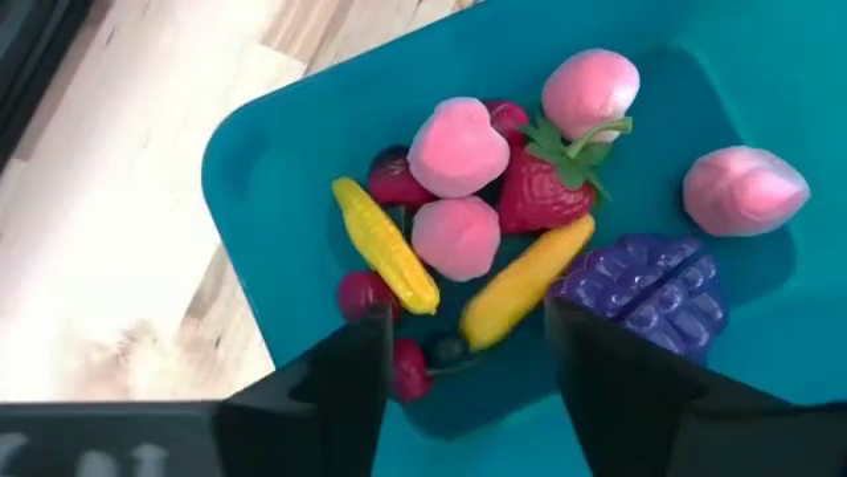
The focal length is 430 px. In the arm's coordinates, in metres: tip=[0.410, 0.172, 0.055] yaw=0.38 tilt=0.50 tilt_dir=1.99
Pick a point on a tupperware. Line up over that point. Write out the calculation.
Tupperware: pixel (266, 159)
Where the gripper would land: (459, 315)
Offset right in the picture ≈ -0.052 m
Offset up in the picture ≈ 0.041 m
Picture right, in the arm's axes = (cos(yaw), sin(yaw)) = (cos(0.38), sin(0.38)) = (0.929, 0.371)
Picture up, in the arm's axes = (-sin(yaw), cos(yaw)) = (-0.371, 0.929)
Move = offset right × picture right + offset up × picture up = -0.052 × (0.929, 0.371) + 0.041 × (-0.371, 0.929) = (-0.064, 0.019) m
New position = tip + move = (0.410, 0.172) + (-0.064, 0.019) = (0.346, 0.191) m
Distance to move = √((-0.064)² + 0.019²) = 0.067 m
Already lined up (within 0.02 m)? 0.067 ≥ 0.02, so no
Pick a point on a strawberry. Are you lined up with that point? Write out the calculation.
Strawberry: pixel (545, 194)
Where the gripper would land: (459, 315)
Offset right in the picture ≈ 0.027 m
Offset up in the picture ≈ 0.038 m
Picture right, in the arm's axes = (cos(yaw), sin(yaw)) = (cos(0.38), sin(0.38)) = (0.929, 0.371)
Picture up, in the arm's axes = (-sin(yaw), cos(yaw)) = (-0.371, 0.929)
Move = offset right × picture right + offset up × picture up = 0.027 × (0.929, 0.371) + 0.038 × (-0.371, 0.929) = (0.011, 0.045) m
New position = tip + move = (0.410, 0.172) + (0.011, 0.045) = (0.421, 0.217) m
Distance to move = √(0.011² + 0.045²) = 0.046 m
Lined up (within 0.02 m)? 0.046 ≥ 0.02, so no
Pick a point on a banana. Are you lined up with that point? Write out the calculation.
Banana: pixel (526, 280)
Where the gripper would land: (459, 315)
Offset right in the picture ≈ 0.023 m
Offset up in the picture ≈ 0.011 m
Picture right, in the arm's axes = (cos(yaw), sin(yaw)) = (cos(0.38), sin(0.38)) = (0.929, 0.371)
Picture up, in the arm's axes = (-sin(yaw), cos(yaw)) = (-0.371, 0.929)
Move = offset right × picture right + offset up × picture up = 0.023 × (0.929, 0.371) + 0.011 × (-0.371, 0.929) = (0.017, 0.019) m
New position = tip + move = (0.410, 0.172) + (0.017, 0.019) = (0.427, 0.191) m
Distance to move = √(0.017² + 0.019²) = 0.025 m
Lined up (within 0.02 m)? 0.025 ≥ 0.02, so no
